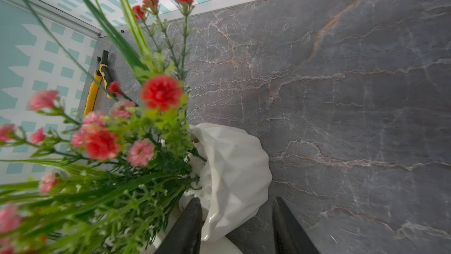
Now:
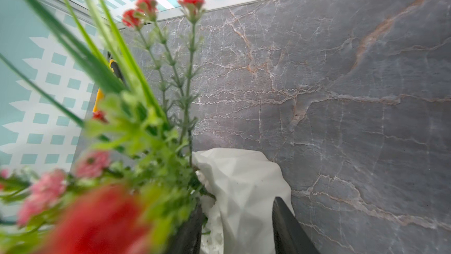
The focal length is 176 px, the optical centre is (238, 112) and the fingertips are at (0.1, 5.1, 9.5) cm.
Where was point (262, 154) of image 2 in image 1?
[244, 130]
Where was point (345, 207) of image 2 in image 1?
[309, 162]
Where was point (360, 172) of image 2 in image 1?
[319, 134]
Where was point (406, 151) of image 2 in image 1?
[349, 113]
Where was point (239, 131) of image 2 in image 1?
[225, 116]
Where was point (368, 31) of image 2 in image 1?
[321, 25]
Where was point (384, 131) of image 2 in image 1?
[334, 100]
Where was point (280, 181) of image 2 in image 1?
[260, 148]
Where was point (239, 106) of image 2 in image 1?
[224, 94]
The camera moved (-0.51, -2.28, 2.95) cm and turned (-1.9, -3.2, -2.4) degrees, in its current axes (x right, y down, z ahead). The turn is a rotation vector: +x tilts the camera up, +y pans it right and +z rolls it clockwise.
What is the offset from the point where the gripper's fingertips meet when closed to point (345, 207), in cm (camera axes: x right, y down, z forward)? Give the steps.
Match in image 1: (309, 162)
Lens distortion: small
With the camera's turn undone = (309, 162) rotated by (1.9, 3.2, 2.4) degrees = (318, 160)
Disparity in y = 160 - 207 = -47 px
Pixels from centre = 160 - 112 = 48 px
Depth = (focal length × move down - pixels from centre × move ahead) / disparity = (176 × (-2.28) - 48 × 2.95) / (-47) = (-401.28 - 141.6) / (-47) = -542.88 / (-47) = 11.6 cm
Right of the camera ≈ 7.1 cm
Down from the camera ≈ 5.8 cm
From the fingertips = (right, down, depth) - fingertips = (7.1, 5.8, 11.6) - (0.1, 5.1, 9.5) = (7.0, 0.7, 2.1) cm
Is that point where the fingertips would close? no
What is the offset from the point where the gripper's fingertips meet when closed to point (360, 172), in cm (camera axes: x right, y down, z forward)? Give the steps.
Match in image 1: (319, 134)
Lens distortion: small
With the camera's turn undone = (319, 134) rotated by (1.9, 3.2, 2.4) degrees = (330, 132)
Disparity in y = 132 - 172 = -40 px
Pixels from centre = 132 - 112 = 20 px
Depth = (focal length × move down - pixels from centre × move ahead) / disparity = (176 × (-2.28) - 20 × 2.95) / (-40) = (-401.28 - 59) / (-40) = -460.28 / (-40) = 11.5 cm
Right of the camera ≈ 8.0 cm
Down from the camera ≈ 3.7 cm
From the fingertips = (right, down, depth) - fingertips = (8.0, 3.7, 11.5) - (0.1, 5.1, 9.5) = (7.9, -1.4, 2.0) cm
Is that point where the fingertips would close? no
